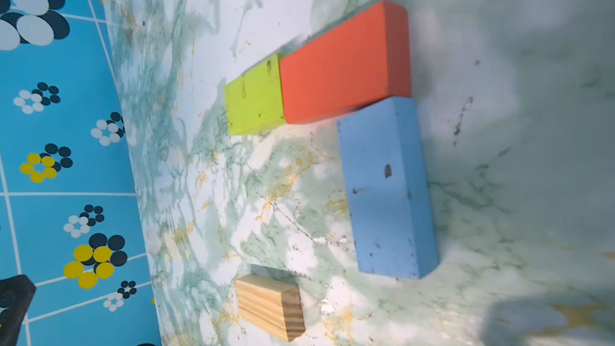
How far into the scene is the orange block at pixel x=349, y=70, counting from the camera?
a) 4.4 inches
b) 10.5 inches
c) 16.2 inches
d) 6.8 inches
a
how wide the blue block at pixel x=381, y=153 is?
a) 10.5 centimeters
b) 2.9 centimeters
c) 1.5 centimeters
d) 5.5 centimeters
b
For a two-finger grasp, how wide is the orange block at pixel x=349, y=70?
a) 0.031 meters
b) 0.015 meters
a
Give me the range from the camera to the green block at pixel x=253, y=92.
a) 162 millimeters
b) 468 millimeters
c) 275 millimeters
a
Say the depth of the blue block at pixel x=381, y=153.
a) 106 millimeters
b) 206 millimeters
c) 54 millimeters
a
